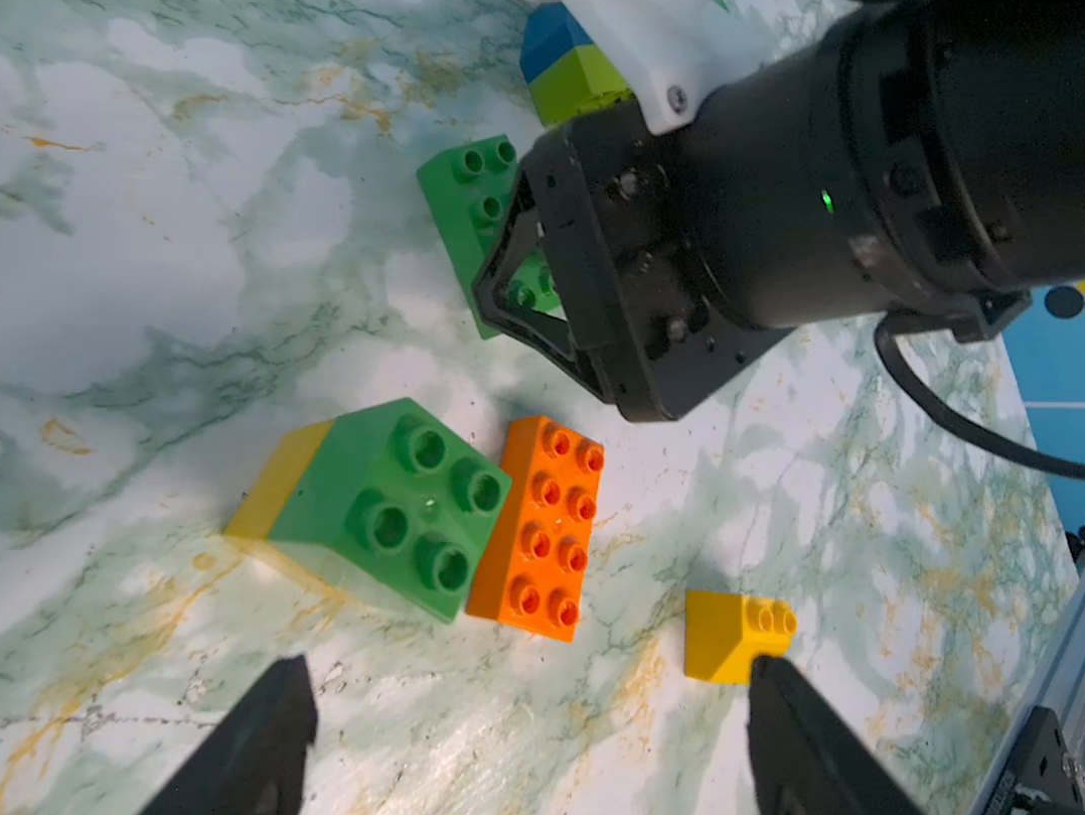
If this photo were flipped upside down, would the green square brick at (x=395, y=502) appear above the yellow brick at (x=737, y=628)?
No.
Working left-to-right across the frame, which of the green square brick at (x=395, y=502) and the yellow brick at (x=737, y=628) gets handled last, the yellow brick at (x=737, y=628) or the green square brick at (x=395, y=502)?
The yellow brick.
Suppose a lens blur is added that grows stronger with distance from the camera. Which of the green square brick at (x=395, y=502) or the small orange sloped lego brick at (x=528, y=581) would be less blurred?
The green square brick.
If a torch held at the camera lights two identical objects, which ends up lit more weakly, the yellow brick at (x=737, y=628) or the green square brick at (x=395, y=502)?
The yellow brick.
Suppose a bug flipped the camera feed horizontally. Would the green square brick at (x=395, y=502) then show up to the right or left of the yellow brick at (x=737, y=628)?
Right.
